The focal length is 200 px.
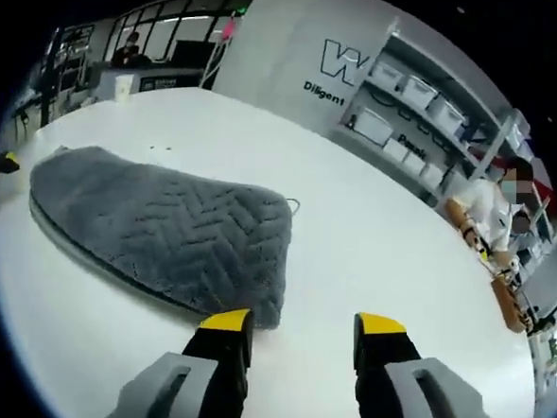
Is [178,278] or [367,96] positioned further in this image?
[367,96]

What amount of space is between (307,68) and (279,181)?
2291mm

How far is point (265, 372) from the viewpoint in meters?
0.12

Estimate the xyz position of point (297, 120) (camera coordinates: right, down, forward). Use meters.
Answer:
(0.215, -1.097, 2.301)

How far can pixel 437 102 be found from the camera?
1245 millimetres

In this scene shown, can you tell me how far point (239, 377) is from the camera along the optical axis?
0.06m

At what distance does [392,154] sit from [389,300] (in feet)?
6.40

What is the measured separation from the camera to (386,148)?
5.717 feet

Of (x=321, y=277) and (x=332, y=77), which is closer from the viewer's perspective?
(x=321, y=277)

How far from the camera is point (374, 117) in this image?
5.521ft

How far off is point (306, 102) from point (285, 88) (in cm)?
32.7

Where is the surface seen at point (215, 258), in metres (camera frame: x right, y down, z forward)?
(-0.045, 0.035, 0.134)

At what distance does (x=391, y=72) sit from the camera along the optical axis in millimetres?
1330

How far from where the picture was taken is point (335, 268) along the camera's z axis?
0.24 meters

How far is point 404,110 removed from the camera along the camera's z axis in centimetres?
179.9

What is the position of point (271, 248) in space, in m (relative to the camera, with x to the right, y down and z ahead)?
(-0.005, 0.031, 0.155)

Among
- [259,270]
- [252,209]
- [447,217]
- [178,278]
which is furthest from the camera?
[447,217]

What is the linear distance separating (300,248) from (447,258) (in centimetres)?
49.5

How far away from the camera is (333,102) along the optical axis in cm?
206.6

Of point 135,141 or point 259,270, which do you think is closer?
point 259,270

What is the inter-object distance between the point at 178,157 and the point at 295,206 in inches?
8.42

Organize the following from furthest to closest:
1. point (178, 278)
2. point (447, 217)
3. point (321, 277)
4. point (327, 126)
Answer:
point (327, 126), point (447, 217), point (321, 277), point (178, 278)

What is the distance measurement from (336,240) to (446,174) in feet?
8.63
